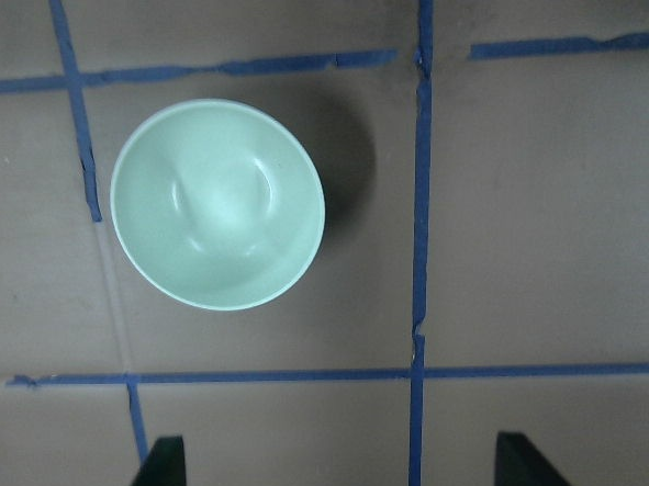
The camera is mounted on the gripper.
Operator: How far ahead of your fingertips is the green bowl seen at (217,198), counting only the way the gripper faces, in cm? Digits only.
Robot: 21.6
Operator: To center the gripper on the green bowl, go left or right?
Robot: left
